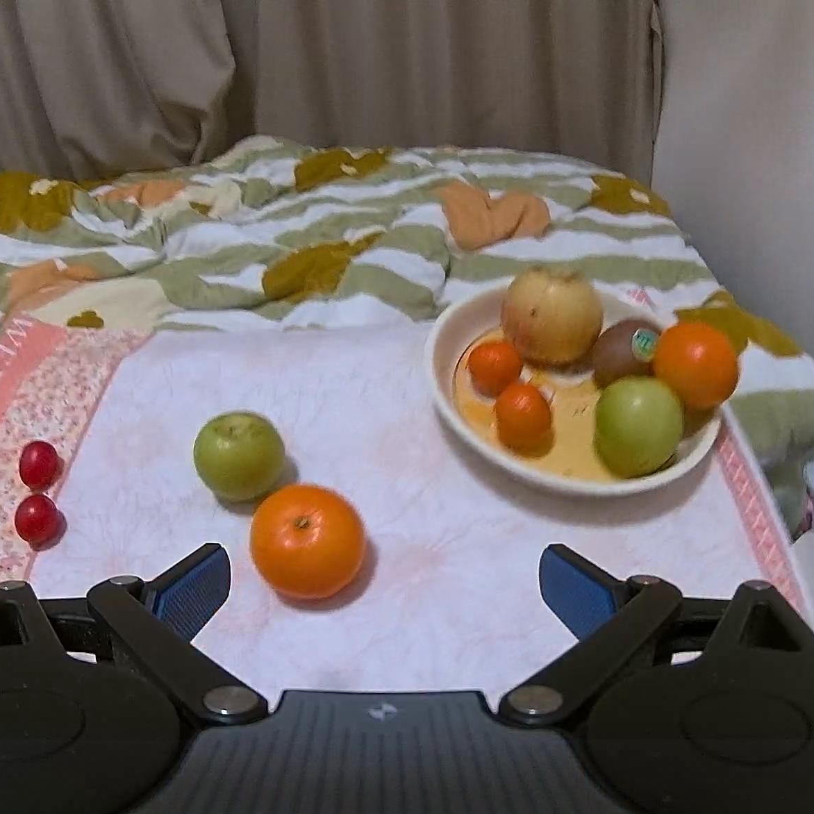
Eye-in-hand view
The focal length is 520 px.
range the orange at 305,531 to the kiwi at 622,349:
22.6 centimetres
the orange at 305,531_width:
5.6 centimetres
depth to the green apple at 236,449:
26.9 centimetres
